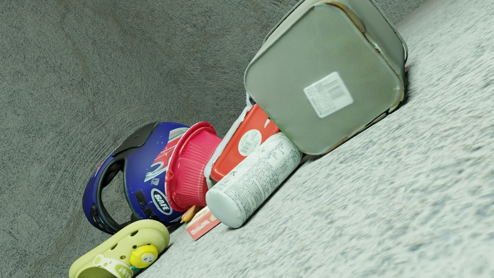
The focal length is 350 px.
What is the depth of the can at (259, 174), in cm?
46.8
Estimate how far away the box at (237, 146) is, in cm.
69.6
